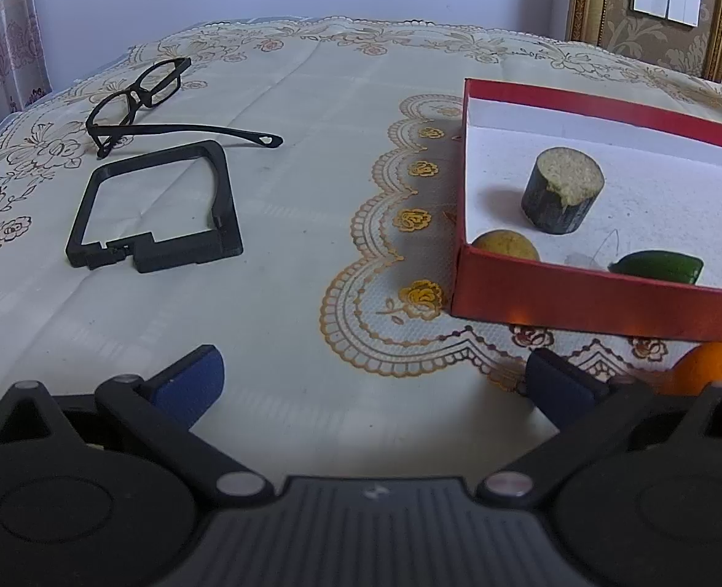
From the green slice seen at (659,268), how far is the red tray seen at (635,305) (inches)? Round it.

1

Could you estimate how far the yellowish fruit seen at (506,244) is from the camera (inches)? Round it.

6

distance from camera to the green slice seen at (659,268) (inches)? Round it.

6

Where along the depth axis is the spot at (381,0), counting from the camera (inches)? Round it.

30

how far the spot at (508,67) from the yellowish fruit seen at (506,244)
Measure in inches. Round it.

13

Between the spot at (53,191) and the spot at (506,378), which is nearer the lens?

spot at (506,378)

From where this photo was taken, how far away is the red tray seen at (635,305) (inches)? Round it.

6

